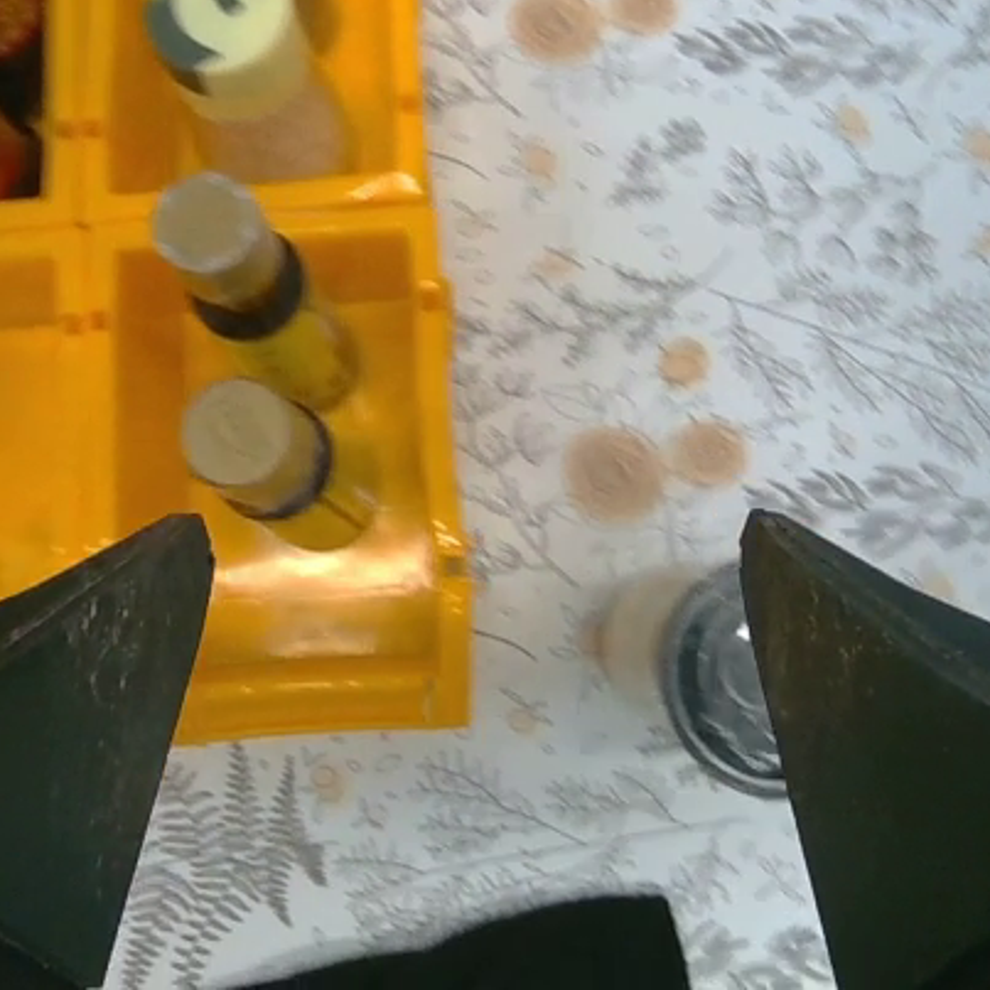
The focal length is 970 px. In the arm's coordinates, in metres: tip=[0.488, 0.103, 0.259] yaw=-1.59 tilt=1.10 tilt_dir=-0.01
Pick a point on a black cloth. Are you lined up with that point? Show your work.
Black cloth: at (615, 942)
Spot straight below the gripper: (488, 595)
Gap right in the image ~ 0.046 m
Gap up in the image ~ -0.125 m
Image right, in the arm's axes = (cos(yaw), sin(yaw)) = (cos(-1.59), sin(-1.59)) = (-0.019, -1.000)
Image up, in the arm's axes = (-sin(yaw), cos(yaw)) = (1.000, -0.019)
Move = gap right * image right + gap up * image up = 0.046 * (-0.019, -1.000) + (-0.125) * (1.000, -0.019) = (-0.126, -0.044) m
Goal = tip + move = (0.488, 0.103) + (-0.126, -0.044) = (0.362, 0.059) m
Length of the move = sqrt((-0.126)**2 + (-0.044)**2) = 0.133 m
Lined up (within 0.02 m)? 0.133 >= 0.02, so no
